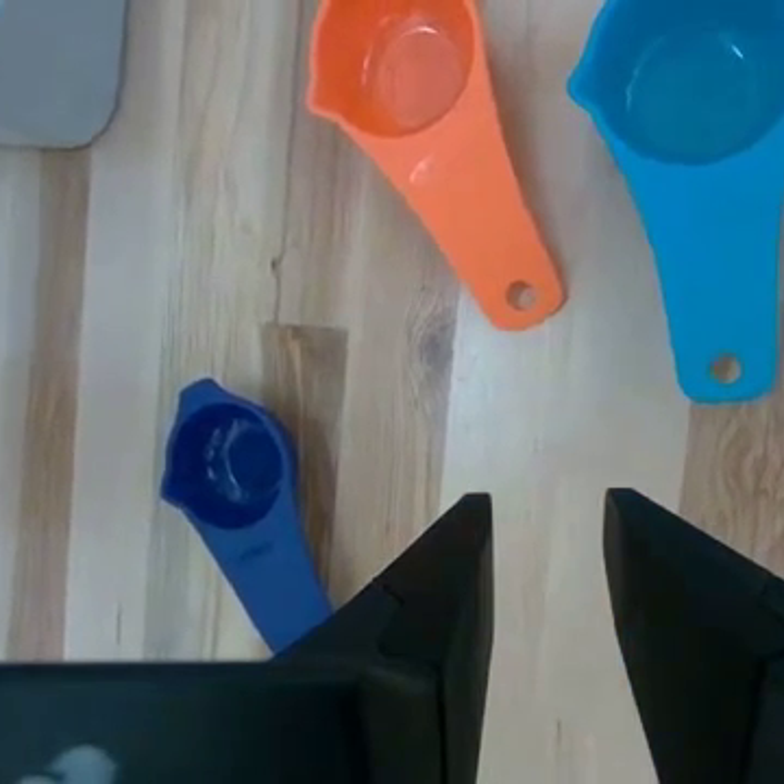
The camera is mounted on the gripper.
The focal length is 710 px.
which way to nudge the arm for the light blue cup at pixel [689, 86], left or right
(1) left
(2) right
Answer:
2
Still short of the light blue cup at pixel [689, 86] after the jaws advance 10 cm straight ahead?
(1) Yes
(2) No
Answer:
1
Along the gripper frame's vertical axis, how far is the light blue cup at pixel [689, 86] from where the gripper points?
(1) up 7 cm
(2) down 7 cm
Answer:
1
